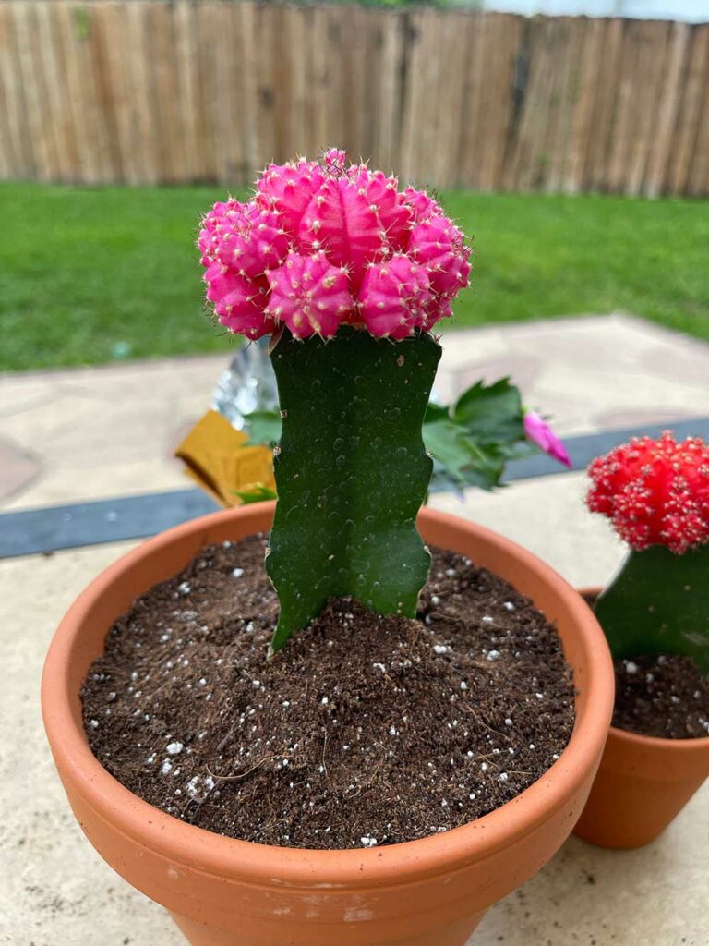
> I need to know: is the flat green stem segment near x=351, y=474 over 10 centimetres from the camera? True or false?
true
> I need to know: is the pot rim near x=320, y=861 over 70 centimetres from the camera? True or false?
false
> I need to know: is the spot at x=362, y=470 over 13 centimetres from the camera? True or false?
true
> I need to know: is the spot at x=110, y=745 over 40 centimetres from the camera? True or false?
false
